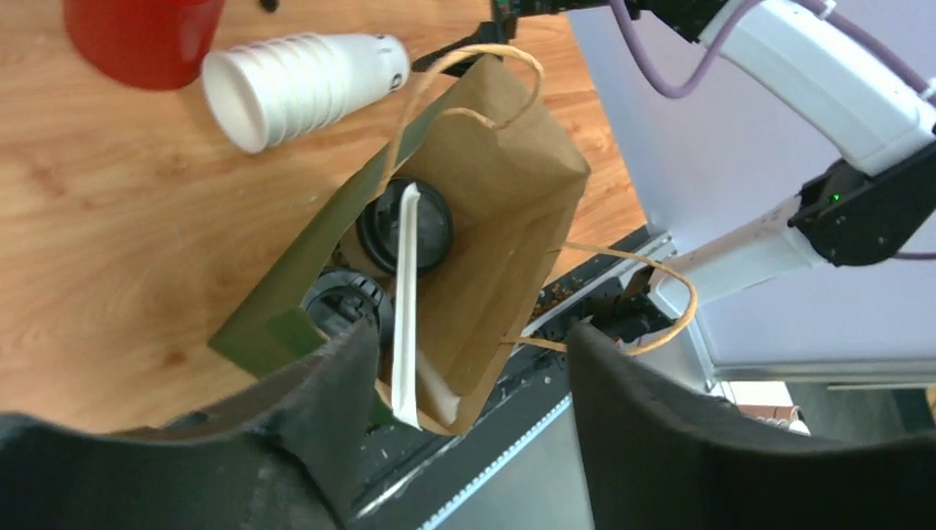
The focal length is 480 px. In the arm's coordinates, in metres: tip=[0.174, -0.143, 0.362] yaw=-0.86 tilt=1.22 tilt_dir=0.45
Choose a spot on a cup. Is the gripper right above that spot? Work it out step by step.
Cup: pixel (141, 39)
Spot straight below the gripper: (245, 364)
Error right in the image ≈ -0.116 m
Error up in the image ≈ 0.236 m
Image right, in the arm's axes = (cos(yaw), sin(yaw)) = (cos(-0.86), sin(-0.86)) = (0.652, -0.758)
Image up, in the arm's axes = (-sin(yaw), cos(yaw)) = (0.758, 0.652)
Move = error right × image right + error up × image up = -0.116 × (0.652, -0.758) + 0.236 × (0.758, 0.652) = (0.103, 0.242) m
Goal = tip + move = (0.174, -0.143) + (0.103, 0.242) = (0.277, 0.099) m
Distance to move = √(0.103² + 0.242²) = 0.263 m
Lined up (within 0.02 m)? 0.263 ≥ 0.02, so no
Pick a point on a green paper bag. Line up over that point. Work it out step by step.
Green paper bag: pixel (508, 173)
Spot straight below the gripper: (245, 364)
Error right in the image ≈ 0.139 m
Error up in the image ≈ 0.148 m
Image right, in the arm's axes = (cos(yaw), sin(yaw)) = (cos(-0.86), sin(-0.86)) = (0.652, -0.758)
Image up, in the arm's axes = (-sin(yaw), cos(yaw)) = (0.758, 0.652)
Move = error right × image right + error up × image up = 0.139 × (0.652, -0.758) + 0.148 × (0.758, 0.652) = (0.203, -0.009) m
Goal = tip + move = (0.174, -0.143) + (0.203, -0.009) = (0.377, -0.152) m
Distance to move = √(0.203² + (-0.009)²) = 0.203 m
Already lined up (within 0.02 m)? 0.203 ≥ 0.02, so no
